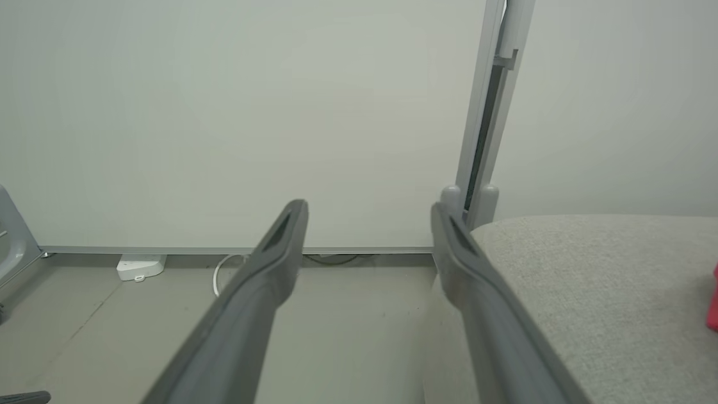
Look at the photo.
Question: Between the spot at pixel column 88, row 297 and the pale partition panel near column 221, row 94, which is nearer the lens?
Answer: pale partition panel near column 221, row 94

